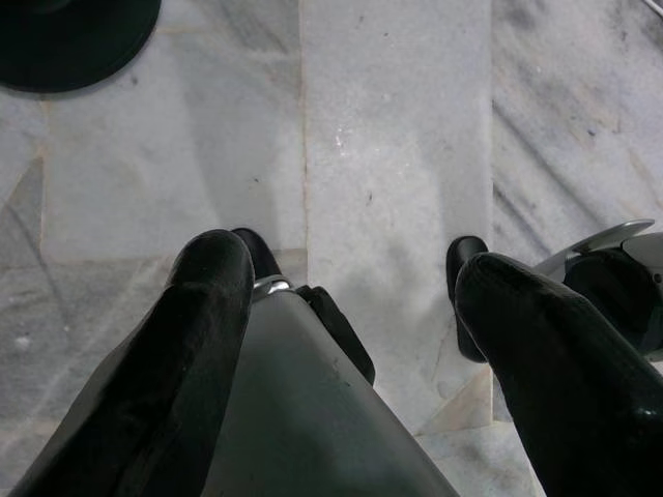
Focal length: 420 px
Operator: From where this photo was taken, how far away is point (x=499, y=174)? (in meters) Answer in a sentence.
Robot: The z-distance from the camera to point (x=499, y=174) is 0.648 meters.
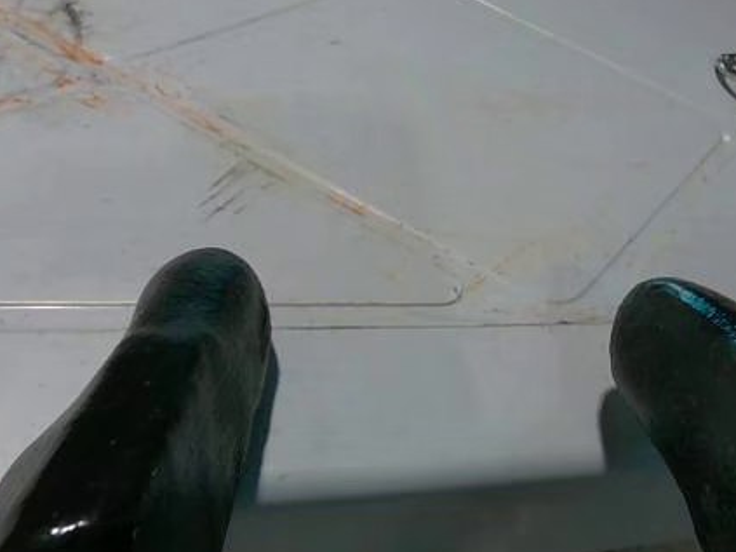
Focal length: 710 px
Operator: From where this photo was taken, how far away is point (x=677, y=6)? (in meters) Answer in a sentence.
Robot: The z-distance from the camera to point (x=677, y=6) is 0.256 meters.
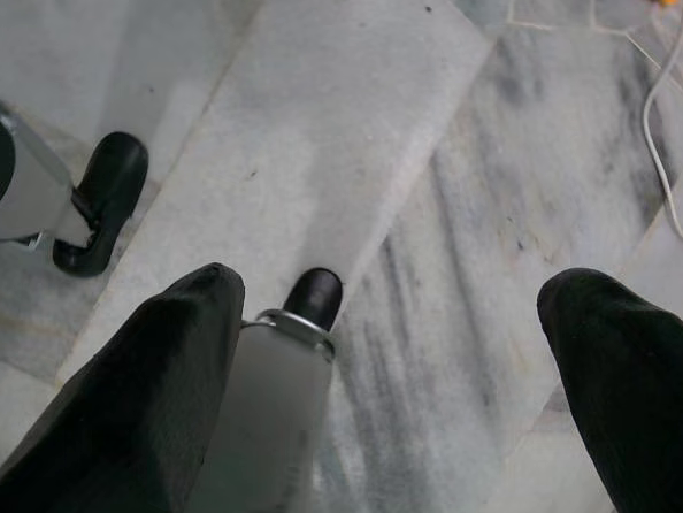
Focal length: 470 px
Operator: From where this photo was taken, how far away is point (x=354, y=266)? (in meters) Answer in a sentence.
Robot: The z-distance from the camera to point (x=354, y=266) is 0.629 meters.
